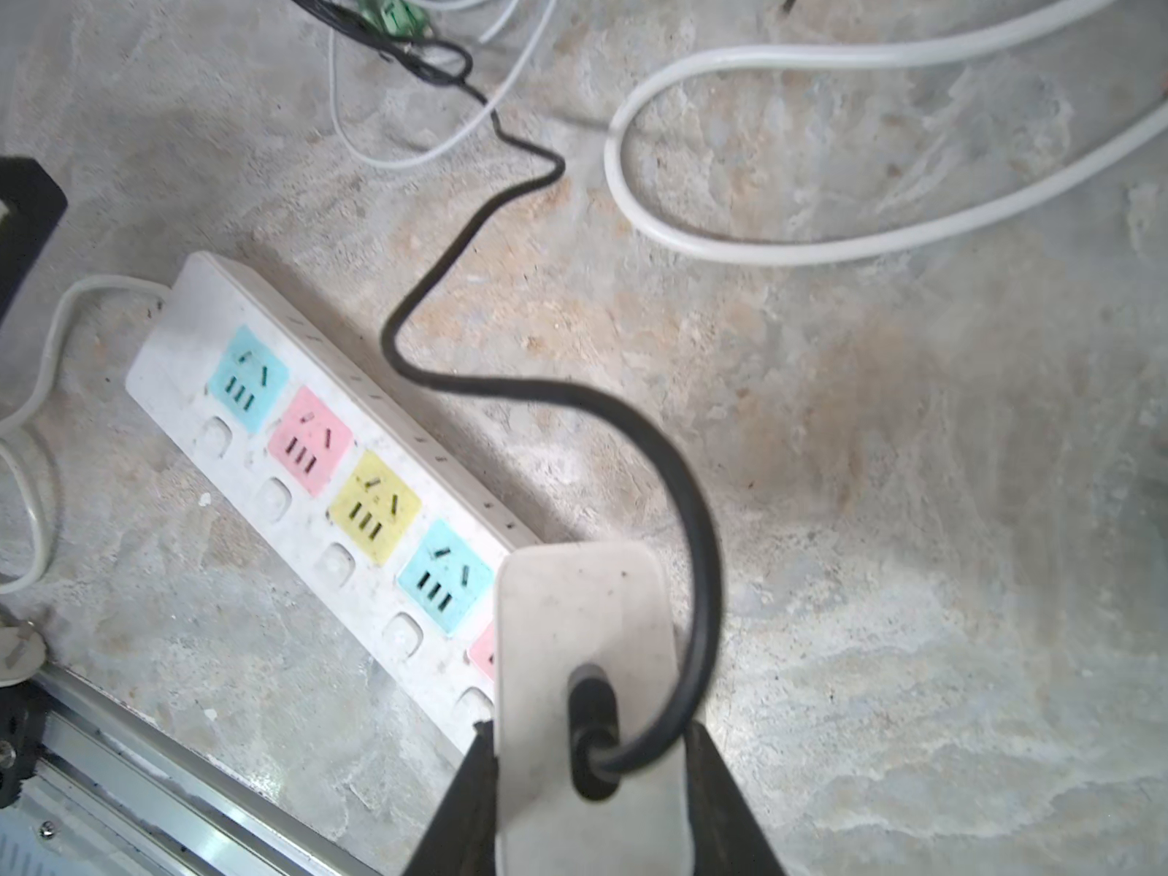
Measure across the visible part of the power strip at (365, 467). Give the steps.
True size ≈ 8.3 cm
Opposite edges: (275, 551), (415, 422)
Size in the image = √((415 - 275)² + (551 - 422)²) = 190 px
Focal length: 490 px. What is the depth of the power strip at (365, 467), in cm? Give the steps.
Distance = focal length · true size / size in the image = 490 · 8.3 / 190 = 21.4 cm
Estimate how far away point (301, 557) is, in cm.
21.8
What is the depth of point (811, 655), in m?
0.198
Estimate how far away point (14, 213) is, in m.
0.162
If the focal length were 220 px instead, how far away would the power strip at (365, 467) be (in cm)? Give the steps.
Distance = focal length · true size / size in the image = 220 · 8.3 / 190 = 9.6 cm
